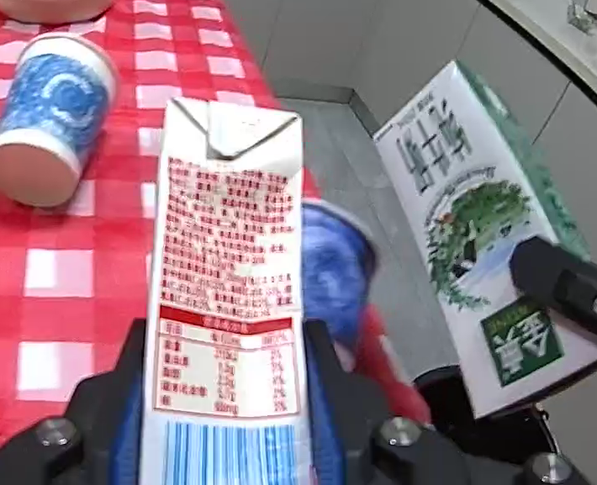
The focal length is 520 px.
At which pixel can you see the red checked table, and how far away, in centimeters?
[39, 271], 23.8 centimeters

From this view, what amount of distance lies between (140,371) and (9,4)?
43.8cm

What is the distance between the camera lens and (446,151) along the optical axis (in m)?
0.191

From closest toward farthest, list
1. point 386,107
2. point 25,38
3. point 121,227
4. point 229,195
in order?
point 229,195 → point 121,227 → point 25,38 → point 386,107

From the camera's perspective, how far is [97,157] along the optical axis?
1.004ft

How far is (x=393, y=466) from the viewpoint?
0.077 m

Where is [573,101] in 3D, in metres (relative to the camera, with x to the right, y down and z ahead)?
(0.735, -0.348, 1.175)

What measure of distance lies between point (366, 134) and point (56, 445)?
83.66 inches

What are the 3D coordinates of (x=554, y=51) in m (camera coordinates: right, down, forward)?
(0.710, -0.491, 1.199)

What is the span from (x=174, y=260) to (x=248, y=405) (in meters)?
0.035

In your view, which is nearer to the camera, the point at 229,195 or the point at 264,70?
the point at 229,195

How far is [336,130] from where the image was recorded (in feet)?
6.790

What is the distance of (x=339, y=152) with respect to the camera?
1.972 metres

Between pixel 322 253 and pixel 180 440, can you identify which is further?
pixel 322 253

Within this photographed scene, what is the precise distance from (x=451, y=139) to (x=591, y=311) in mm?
88

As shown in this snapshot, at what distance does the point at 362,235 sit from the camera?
218 millimetres

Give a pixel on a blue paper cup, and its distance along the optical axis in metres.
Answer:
[52, 136], 0.236 metres

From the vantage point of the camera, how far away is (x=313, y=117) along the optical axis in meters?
2.082

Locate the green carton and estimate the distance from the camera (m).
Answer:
(485, 237), 0.175 m

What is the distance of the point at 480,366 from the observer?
0.171 meters
